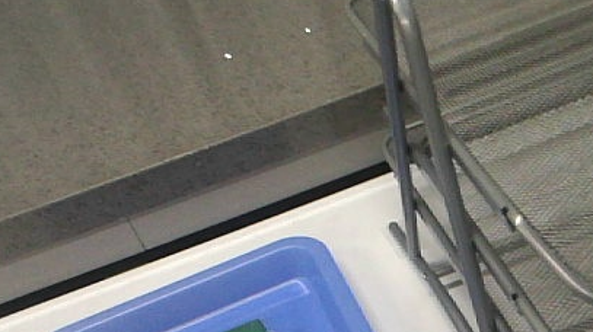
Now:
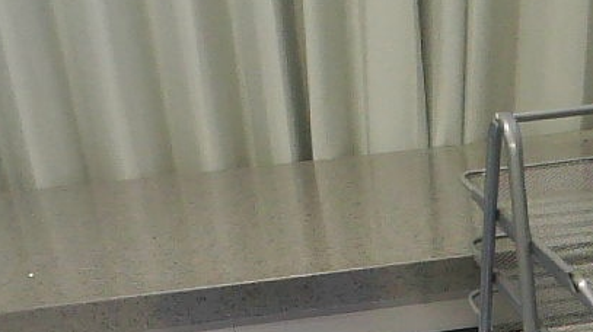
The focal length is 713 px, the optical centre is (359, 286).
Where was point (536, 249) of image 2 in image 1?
[457, 156]
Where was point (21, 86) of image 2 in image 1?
out of view
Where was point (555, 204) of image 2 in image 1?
[463, 22]
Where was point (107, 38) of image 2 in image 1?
out of view
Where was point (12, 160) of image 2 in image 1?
out of view
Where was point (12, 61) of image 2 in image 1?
out of view
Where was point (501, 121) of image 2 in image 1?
out of view
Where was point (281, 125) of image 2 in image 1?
out of view
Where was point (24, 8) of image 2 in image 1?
out of view
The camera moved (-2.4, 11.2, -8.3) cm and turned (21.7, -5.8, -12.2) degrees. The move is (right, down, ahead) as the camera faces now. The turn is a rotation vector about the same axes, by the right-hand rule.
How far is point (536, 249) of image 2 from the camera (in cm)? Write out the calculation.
Same point in image 1: (457, 156)
Lens distortion: small
Without the rotation = (457, 156) rotated by (-21.7, 5.8, 12.2) degrees = (530, 460)
Shift in y = 460 - 249 = 211 px
Pixels from centre = 460 - 286 = 174 px
Depth = (focal length × move down - pixels from centre × move ahead) / shift = (713 × 11.2 - 174 × (-8.3)) / 211 = (7985.6 - (-1444.2)) / 211 = 9429.8 / 211 = 44.7 cm
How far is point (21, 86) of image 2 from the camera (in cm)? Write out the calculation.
Same point in image 1: out of view, so can't triangulate
Depth by eye ≈ 116.9 cm
